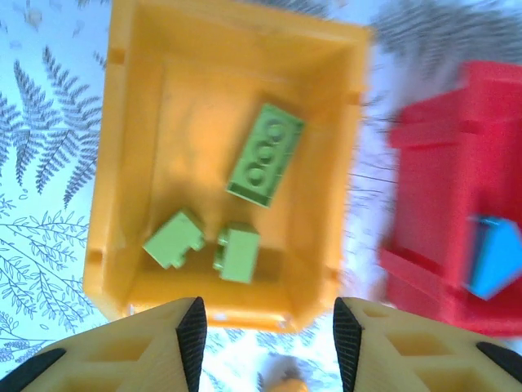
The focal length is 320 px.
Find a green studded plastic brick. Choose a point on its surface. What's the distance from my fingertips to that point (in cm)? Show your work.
Where the fingertips would meet: at (269, 312), depth: about 9.4 cm
Green studded plastic brick: at (271, 144), depth: about 21.5 cm
Ahead = object depth - fingertip depth = 21.5 - 9.4 = 12.1 cm
Right of the fingertips: about 0.3 cm
Down from the fingertips: about -6.9 cm
Distance = sqrt(ahead^2 + right^2 + down^2) = sqrt(12.1^2 + 0.3^2 + (-6.9)^2) = 13.9 cm
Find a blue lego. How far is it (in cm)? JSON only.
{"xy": [497, 265], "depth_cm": 22.6}
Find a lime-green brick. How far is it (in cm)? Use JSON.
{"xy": [236, 255], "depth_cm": 19.5}
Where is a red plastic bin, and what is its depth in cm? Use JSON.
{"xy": [457, 139], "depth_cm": 16.5}
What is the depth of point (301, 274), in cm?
19.1
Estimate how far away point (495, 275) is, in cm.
22.6
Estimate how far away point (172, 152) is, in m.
0.215
